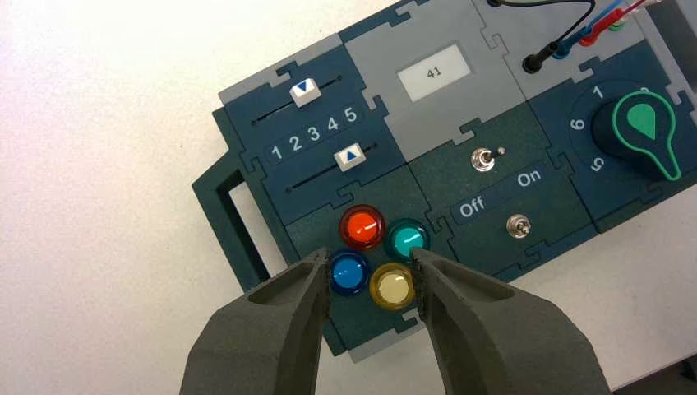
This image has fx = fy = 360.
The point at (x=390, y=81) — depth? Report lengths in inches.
10.3 in.
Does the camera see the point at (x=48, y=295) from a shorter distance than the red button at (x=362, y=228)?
No.
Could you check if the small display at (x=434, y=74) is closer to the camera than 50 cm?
Yes.
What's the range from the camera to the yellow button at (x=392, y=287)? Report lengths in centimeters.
24.7 cm.
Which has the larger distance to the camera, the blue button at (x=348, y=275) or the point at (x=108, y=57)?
The point at (x=108, y=57).
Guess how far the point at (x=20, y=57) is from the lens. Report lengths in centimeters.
31.9 cm.
